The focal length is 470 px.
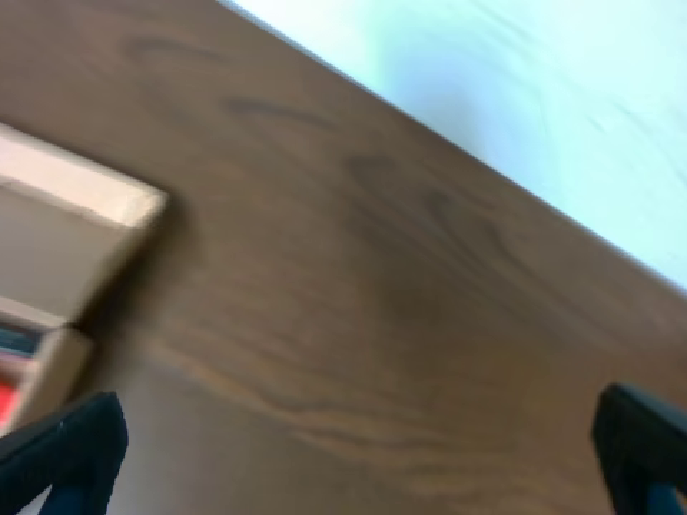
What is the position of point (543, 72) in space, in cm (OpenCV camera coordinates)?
(17.5, -16.2, 40.1)

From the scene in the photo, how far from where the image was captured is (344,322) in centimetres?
43.3

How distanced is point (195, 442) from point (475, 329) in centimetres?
28.4

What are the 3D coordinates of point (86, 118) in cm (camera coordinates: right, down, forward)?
(-22.6, -12.3, 40.8)

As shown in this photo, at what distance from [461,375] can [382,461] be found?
11.3cm

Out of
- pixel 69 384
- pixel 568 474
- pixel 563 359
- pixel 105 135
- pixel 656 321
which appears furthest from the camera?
pixel 656 321

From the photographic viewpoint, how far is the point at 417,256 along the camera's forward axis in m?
0.476

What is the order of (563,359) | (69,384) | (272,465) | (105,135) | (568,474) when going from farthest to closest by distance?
(563,359) → (568,474) → (105,135) → (272,465) → (69,384)

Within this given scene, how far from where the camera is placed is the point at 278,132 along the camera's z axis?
0.464 m

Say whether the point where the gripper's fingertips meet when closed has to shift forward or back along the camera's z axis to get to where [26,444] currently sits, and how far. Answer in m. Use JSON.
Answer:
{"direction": "back", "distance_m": 0.026}

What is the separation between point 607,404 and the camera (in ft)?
0.310

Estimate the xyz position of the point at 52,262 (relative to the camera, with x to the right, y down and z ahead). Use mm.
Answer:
(-230, 4, 368)

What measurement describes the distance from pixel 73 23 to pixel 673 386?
0.745 m

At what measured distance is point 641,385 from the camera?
52.2cm

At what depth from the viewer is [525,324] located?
0.495m

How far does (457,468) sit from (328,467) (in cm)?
12.4

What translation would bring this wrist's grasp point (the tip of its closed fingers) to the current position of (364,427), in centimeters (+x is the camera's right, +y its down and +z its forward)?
(1.7, 11.6, 31.7)

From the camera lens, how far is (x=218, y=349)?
0.391 meters

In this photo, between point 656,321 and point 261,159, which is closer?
point 261,159

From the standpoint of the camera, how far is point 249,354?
1.307ft

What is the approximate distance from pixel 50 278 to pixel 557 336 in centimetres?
48.8

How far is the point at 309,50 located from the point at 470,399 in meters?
0.394

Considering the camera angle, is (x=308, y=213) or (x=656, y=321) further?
(x=656, y=321)

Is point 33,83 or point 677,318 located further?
point 677,318

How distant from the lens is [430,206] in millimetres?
498

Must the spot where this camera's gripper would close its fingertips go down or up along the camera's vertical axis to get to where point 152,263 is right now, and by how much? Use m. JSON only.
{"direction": "up", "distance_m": 0.029}

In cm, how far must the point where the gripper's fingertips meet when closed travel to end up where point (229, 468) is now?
31.8
